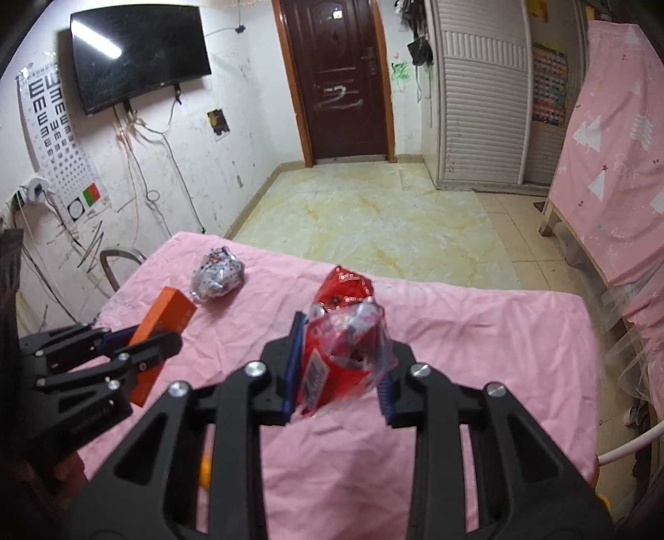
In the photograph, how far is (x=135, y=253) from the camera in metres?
0.418

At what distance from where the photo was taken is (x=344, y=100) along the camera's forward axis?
204.8cm

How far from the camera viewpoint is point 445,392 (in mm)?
65

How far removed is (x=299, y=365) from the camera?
0.089 m

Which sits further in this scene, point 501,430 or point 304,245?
point 304,245

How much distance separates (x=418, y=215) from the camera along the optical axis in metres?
1.636

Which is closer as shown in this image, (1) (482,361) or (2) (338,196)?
(1) (482,361)

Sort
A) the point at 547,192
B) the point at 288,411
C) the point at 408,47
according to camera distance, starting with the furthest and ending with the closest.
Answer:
the point at 547,192, the point at 408,47, the point at 288,411

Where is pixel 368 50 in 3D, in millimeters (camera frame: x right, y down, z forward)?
(281, -1851, 1664)

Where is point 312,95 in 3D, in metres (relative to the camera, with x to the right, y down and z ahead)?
(-0.230, -1.564, 2.044)

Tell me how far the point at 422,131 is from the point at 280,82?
4.601 ft

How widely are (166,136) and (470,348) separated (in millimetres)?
1515

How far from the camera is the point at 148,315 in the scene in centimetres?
14.7

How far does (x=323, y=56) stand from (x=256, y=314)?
243.9cm

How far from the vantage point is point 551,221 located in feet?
3.987

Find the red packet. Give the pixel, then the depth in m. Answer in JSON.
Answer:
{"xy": [343, 353], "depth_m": 0.081}

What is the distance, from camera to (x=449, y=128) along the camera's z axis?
4.958 ft

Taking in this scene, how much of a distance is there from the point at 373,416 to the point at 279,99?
2582 millimetres
